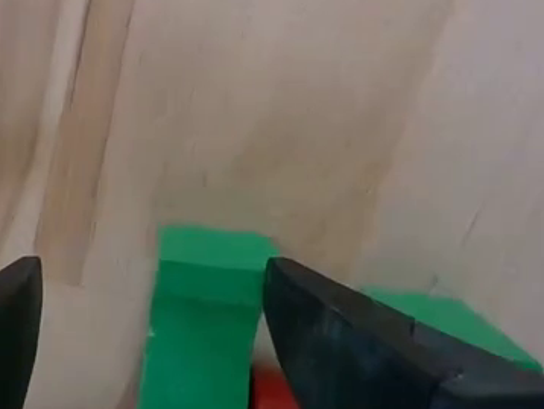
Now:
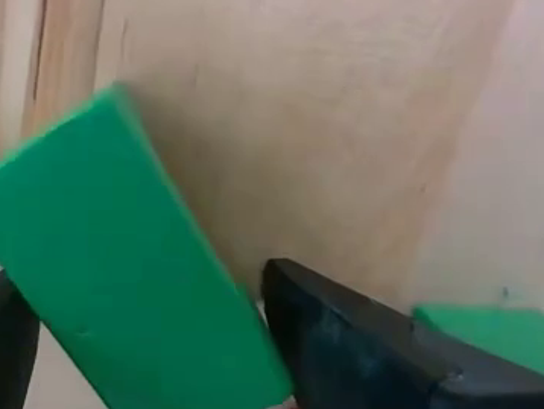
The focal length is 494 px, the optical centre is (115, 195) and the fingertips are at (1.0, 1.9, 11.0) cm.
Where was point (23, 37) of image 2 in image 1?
[65, 57]
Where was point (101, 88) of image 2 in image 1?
[119, 103]
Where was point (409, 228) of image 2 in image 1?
[356, 223]
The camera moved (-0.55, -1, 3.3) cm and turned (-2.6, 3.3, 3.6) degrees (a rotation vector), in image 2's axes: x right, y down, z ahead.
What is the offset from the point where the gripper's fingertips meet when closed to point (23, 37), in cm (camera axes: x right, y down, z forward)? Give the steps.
Same point in image 1: (65, 57)
Lens distortion: small
Without the rotation = (65, 57) rotated by (2.6, -3.3, -3.6) degrees = (26, 36)
Parallax in x = 26 - 23 = 3 px, too small to triangulate
Depth by eye: about 9.9 cm
Right of the camera = (x - centre x) * depth / focal length = (23 - 115) * 9.9 / 494 = -1.8 cm
Down from the camera = (y - centre y) * depth / focal length = (37 - 195) * 9.9 / 494 = -3.2 cm
From the fingertips = (right, down, depth) - fingertips = (-1.8, -3.2, 9.9) - (1.0, 1.9, 11.0) = (-2.8, -5.1, -1.1) cm
Between the fingers? no
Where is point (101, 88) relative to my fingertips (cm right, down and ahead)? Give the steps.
Same point in image 1: (119, 103)
Lens distortion: small
Without the rotation = (119, 103) rotated by (2.6, -3.3, -3.6) degrees = (84, 80)
Parallax in x = 84 - 101 = -17 px
Pixels from centre = 84 - 115 = -31 px
Depth = (focal length * move right - pixels from centre * move ahead) / parallax = (494 * (-0.55) - (-31) * 3.3) / (-17) = (-271.7 - (-102.3)) / (-17) = -169.4 / (-17) = 10.0 cm
Right of the camera = (x - centre x) * depth / focal length = (101 - 115) * 10.0 / 494 = -0.3 cm
Down from the camera = (y - centre y) * depth / focal length = (88 - 195) * 10.0 / 494 = -2.2 cm
From the fingertips = (right, down, depth) - fingertips = (-0.3, -2.2, 10.0) - (1.0, 1.9, 11.0) = (-1.3, -4.1, -1.0) cm
Between the fingers? no
